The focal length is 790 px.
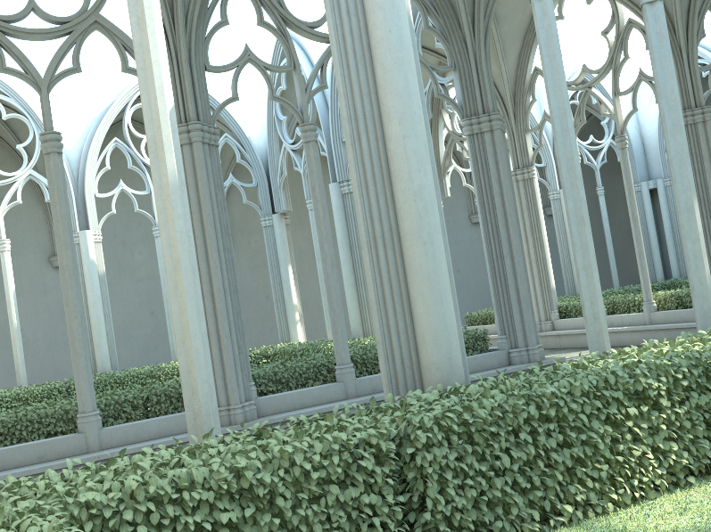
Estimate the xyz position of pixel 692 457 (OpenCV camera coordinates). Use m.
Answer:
(2.25, 1.28, 5.37)

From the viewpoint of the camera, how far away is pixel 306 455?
3.99 meters

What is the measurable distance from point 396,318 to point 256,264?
18.4 meters

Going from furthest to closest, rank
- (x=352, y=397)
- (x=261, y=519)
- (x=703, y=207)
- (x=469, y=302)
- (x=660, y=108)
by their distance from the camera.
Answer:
(x=469, y=302), (x=703, y=207), (x=352, y=397), (x=660, y=108), (x=261, y=519)

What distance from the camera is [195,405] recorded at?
482cm

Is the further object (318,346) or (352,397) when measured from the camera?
(318,346)

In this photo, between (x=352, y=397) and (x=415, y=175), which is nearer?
(x=415, y=175)

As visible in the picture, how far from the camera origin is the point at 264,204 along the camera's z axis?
19.3 metres

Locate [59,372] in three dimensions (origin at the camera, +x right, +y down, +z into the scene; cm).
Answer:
(-784, 281, 2060)

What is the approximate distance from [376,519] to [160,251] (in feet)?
48.4

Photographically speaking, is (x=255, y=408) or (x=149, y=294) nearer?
(x=255, y=408)

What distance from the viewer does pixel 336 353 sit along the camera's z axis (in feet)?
34.3

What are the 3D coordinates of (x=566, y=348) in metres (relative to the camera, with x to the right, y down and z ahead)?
(4.45, 1.76, 16.92)

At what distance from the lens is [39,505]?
3.51 metres

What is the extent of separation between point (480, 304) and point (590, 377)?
22420 mm

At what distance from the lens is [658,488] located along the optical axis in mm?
5039

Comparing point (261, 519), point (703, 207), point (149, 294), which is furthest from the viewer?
point (149, 294)

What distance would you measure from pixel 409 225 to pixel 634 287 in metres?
19.9

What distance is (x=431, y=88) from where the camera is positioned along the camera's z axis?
1302 cm

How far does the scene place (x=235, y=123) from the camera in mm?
19175

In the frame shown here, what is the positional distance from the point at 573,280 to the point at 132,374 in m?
13.3

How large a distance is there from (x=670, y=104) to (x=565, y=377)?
3.30 m

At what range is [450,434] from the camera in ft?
14.6
